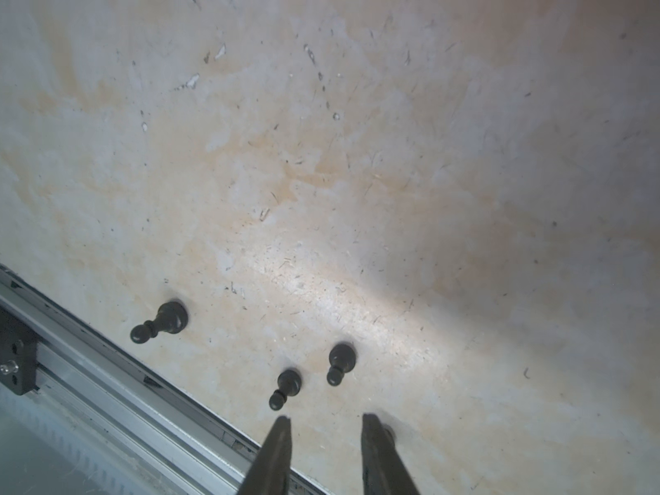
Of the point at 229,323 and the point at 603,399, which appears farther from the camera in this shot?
the point at 229,323

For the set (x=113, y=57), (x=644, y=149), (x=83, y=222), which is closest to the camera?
(x=644, y=149)

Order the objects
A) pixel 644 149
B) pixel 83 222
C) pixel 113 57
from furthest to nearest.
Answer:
1. pixel 83 222
2. pixel 113 57
3. pixel 644 149

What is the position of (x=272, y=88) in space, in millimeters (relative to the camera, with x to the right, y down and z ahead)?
(-29, -74, 142)

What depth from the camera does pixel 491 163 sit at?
0.121m

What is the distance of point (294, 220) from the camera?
0.152 meters

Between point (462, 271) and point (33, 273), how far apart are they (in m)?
0.326

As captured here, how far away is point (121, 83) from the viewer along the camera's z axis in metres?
0.167

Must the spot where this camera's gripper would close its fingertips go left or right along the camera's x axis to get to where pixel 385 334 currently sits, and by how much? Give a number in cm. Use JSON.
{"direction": "right", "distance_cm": 3.1}

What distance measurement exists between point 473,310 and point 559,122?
0.265 ft

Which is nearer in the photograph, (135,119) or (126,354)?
(135,119)

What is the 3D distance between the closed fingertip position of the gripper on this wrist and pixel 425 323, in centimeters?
7.2

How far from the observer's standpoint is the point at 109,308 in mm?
211

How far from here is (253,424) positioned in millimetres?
192

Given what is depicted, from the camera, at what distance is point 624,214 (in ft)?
0.365

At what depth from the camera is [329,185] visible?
0.143 meters

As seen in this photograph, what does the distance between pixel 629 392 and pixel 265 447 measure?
0.159 metres

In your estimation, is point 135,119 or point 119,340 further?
point 119,340

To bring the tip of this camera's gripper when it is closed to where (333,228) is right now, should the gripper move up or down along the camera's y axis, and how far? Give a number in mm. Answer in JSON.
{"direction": "up", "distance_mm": 63}

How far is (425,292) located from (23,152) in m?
0.292

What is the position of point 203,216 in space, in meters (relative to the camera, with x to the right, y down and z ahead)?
(-0.076, -0.017, 0.169)

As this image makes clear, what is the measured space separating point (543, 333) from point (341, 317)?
0.096 meters

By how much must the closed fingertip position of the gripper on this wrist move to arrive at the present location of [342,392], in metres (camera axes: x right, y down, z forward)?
(0.008, 0.027, 0.072)

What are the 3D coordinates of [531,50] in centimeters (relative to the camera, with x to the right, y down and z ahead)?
(7.8, -7.0, 11.0)

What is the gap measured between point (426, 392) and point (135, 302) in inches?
8.07

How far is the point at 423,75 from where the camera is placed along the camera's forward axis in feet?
0.401

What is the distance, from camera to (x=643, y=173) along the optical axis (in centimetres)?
10.7
